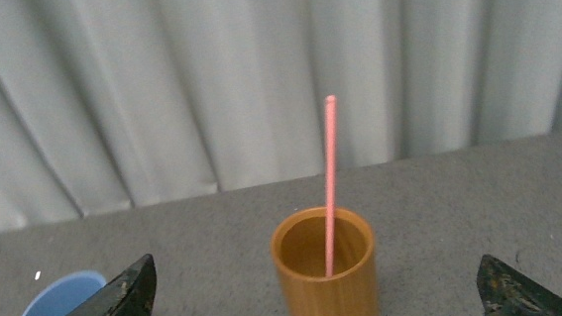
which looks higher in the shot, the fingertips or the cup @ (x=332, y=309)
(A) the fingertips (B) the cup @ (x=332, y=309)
(A)
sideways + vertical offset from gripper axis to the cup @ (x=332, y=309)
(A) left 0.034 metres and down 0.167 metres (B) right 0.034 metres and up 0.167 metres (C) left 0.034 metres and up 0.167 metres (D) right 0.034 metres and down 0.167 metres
(D)
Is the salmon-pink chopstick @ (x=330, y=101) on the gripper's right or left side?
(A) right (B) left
(A)
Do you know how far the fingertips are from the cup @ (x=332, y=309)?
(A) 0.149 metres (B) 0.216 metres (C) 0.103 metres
(B)
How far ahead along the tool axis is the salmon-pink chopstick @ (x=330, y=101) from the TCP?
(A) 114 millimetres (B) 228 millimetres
(B)
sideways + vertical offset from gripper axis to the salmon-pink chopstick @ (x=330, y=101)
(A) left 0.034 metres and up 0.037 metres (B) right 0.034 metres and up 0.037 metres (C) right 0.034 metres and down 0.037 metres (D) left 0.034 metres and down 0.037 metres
(C)
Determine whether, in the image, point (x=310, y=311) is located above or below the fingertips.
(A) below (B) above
(A)
